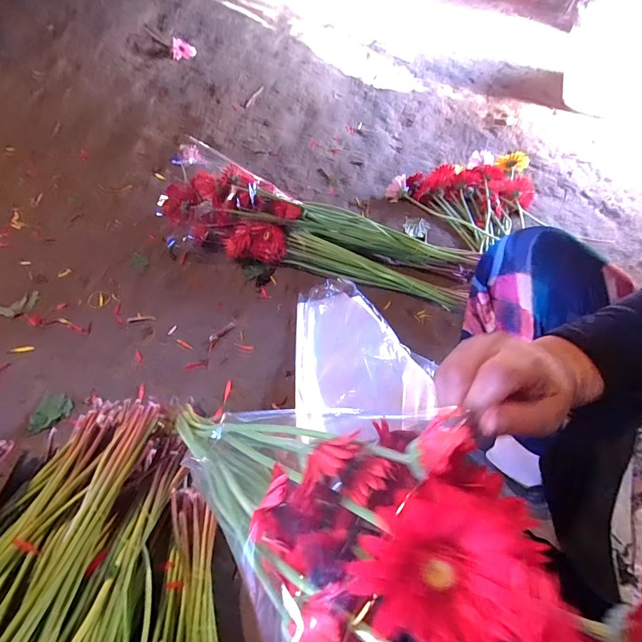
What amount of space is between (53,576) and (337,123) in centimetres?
139.2

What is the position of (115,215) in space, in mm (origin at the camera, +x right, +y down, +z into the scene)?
(-535, -275, 960)

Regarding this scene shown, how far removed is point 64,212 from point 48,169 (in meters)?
0.210

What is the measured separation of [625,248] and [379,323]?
2.560 ft

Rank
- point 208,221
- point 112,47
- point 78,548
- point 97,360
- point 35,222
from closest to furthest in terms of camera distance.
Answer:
1. point 78,548
2. point 97,360
3. point 208,221
4. point 35,222
5. point 112,47

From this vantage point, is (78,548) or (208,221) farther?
(208,221)

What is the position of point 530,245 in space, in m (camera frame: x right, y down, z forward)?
(0.229, -0.083, 0.403)

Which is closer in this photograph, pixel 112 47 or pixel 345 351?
pixel 345 351

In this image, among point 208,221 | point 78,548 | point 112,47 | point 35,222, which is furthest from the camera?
point 112,47

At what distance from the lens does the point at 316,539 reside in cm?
23.0

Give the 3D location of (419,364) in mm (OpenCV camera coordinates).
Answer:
(198, 88, 743)

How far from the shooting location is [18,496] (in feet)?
1.672

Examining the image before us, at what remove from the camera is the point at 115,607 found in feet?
1.482

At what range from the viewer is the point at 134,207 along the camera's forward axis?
38.24 inches

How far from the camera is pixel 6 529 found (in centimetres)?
48.3

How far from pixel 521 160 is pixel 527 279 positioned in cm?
101.9

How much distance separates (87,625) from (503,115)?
1.828m

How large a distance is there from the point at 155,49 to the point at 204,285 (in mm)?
1341

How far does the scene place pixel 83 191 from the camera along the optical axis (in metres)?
1.002

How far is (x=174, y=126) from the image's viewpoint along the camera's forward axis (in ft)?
3.959

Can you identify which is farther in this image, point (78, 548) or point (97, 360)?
point (97, 360)

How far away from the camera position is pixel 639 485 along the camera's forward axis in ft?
0.734

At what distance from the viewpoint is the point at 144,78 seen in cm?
136.8
